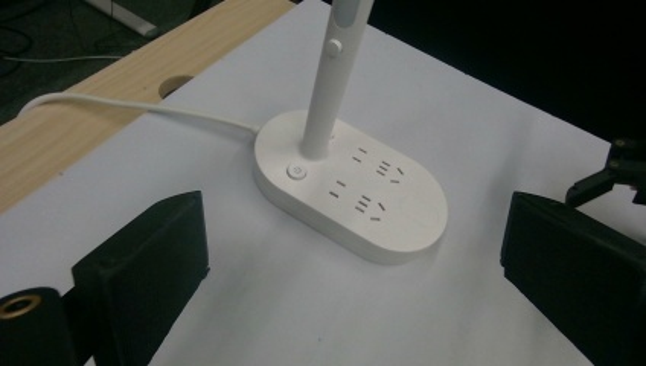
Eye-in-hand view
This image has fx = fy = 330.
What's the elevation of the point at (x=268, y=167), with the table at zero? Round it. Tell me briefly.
It's 3cm up.
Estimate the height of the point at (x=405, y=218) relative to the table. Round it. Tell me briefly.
Its height is 3cm.
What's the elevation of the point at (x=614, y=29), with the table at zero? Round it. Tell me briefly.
Its height is 9cm.
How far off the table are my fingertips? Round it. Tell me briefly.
The tips are 16cm up.
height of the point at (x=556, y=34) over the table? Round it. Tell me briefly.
It's 6cm up.
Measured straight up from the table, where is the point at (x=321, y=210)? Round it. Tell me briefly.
Its height is 3cm.
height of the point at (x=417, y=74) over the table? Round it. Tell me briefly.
Its height is 0cm.
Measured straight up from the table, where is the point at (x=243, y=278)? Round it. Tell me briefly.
It's 0cm up.
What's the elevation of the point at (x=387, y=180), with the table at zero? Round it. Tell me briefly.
Its height is 3cm.
